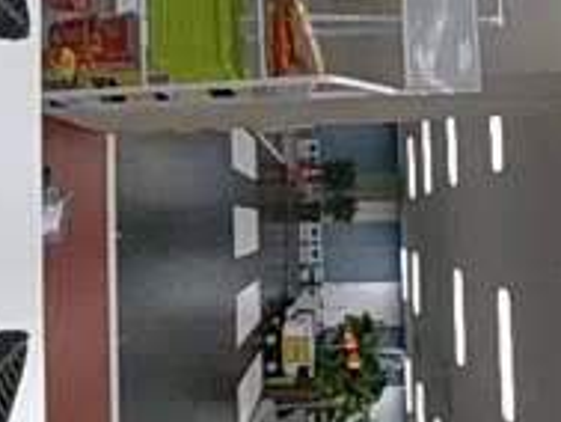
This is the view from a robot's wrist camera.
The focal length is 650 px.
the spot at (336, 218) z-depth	1056.3 cm
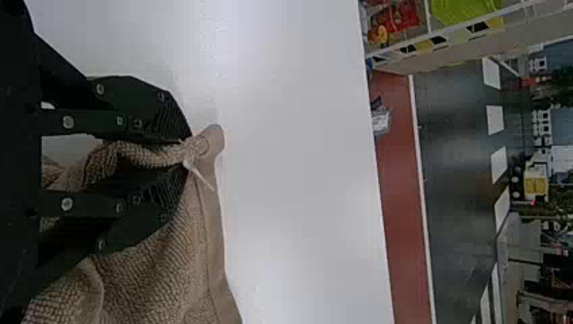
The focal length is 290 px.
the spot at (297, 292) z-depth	29.3 cm
